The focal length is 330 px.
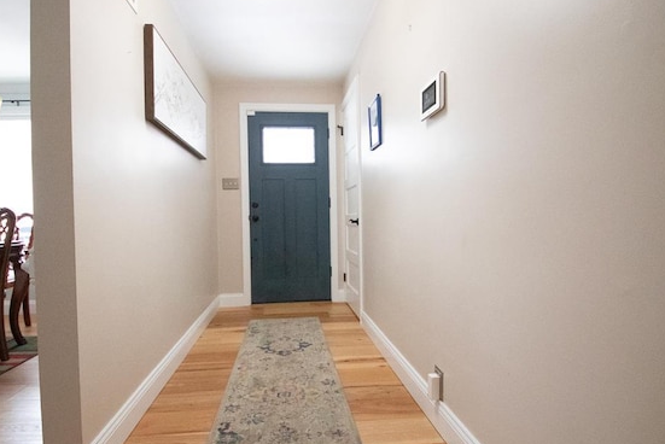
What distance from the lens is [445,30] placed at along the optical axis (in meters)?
1.26

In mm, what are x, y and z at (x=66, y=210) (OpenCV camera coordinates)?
(-853, -37, 999)

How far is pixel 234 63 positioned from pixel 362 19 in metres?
1.27

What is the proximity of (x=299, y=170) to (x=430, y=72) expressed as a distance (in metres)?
2.25

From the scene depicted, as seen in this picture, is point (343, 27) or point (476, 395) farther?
point (343, 27)

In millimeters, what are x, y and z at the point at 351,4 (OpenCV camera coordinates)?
(123, -1479, 2244)

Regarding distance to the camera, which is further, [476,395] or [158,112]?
[158,112]

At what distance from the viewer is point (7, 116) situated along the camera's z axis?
3.47 m

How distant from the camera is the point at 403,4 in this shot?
172 centimetres

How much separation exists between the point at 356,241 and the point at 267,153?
1.41 metres

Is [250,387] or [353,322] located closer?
[250,387]

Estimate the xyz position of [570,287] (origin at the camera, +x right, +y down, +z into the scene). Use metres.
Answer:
(0.51, 0.14, 0.74)

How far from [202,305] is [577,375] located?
8.31ft

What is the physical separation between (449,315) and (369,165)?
56.1 inches

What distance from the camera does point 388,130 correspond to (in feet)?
6.53

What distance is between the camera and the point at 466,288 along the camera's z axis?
1.15 metres

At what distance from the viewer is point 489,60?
1.00m

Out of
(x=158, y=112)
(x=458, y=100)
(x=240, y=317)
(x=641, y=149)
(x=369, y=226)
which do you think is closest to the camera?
(x=641, y=149)

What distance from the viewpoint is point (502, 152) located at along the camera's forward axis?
95 centimetres

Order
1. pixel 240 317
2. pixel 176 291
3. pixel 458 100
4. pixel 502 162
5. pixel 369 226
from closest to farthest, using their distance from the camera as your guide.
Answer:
pixel 502 162 → pixel 458 100 → pixel 176 291 → pixel 369 226 → pixel 240 317

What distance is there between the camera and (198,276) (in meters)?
2.55

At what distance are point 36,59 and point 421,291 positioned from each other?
5.47 ft

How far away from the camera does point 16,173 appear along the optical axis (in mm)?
3519
